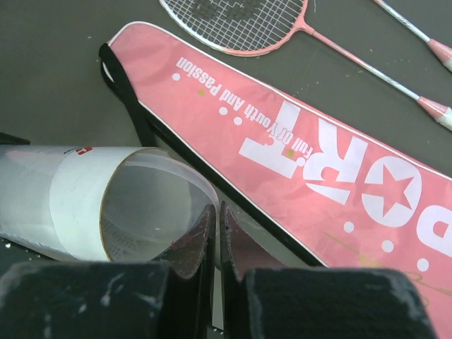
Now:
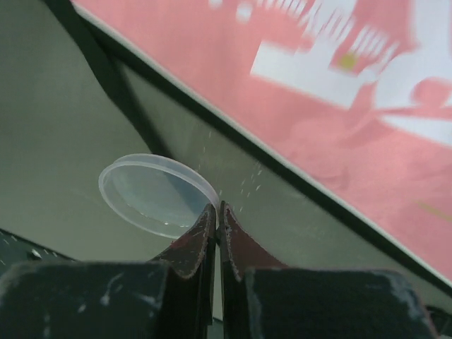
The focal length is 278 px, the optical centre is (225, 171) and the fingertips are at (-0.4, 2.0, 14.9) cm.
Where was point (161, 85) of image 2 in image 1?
[184, 153]
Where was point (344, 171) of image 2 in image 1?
[288, 213]
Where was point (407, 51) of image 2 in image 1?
[317, 153]
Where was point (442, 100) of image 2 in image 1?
[334, 178]
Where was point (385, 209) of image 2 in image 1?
[309, 236]
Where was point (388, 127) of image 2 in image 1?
[310, 190]
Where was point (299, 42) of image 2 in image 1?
[265, 140]
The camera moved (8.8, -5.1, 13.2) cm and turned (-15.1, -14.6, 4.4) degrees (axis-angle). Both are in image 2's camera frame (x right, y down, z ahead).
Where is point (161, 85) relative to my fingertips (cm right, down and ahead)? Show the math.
In image 1: (184, 153)
Lens distortion: small
Without the rotation = (184, 153) rotated by (15.1, 14.6, -4.4) degrees = (251, 77)
Parallax in x = 251 - 161 = 90 px
Pixels from centre = 251 - 225 = 26 px
Depth = (focal length * move right - pixels from centre * move ahead) / parallax = (278 * 8.8 - 26 * 13.2) / 90 = (2446.4 - 343.2) / 90 = 2103.2 / 90 = 23.4 cm
Right of the camera ~ -5.5 cm
Down from the camera ~ -7.4 cm
From the fingertips = (right, down, depth) - fingertips = (-5.5, -7.4, 23.4) - (-0.4, 2.0, 14.9) = (-5.1, -9.4, 8.5) cm
Would the fingertips close on that exact spot? no
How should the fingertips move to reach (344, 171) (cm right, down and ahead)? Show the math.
In image 1: (288, 213)
Lens distortion: small
Without the rotation = (288, 213) rotated by (15.1, 14.6, -4.4) degrees = (369, 131)
Parallax in y = 131 - 171 = -40 px
Pixels from centre = 131 - 171 = -40 px
Depth = (focal length * move down - pixels from centre * move ahead) / parallax = (278 * (-5.1) - (-40) * 13.2) / (-40) = (-1417.8 - (-528)) / (-40) = -889.8 / (-40) = 22.2 cm
Right of the camera = (x - centre x) * depth / focal length = (344 - 225) * 22.2 / 278 = 9.5 cm
Down from the camera = (y - centre y) * depth / focal length = (171 - 171) * 22.2 / 278 = 0.0 cm
From the fingertips = (right, down, depth) - fingertips = (9.5, 0.0, 22.2) - (-0.4, 2.0, 14.9) = (9.9, -2.0, 7.3) cm
Would the fingertips close on that exact spot? no
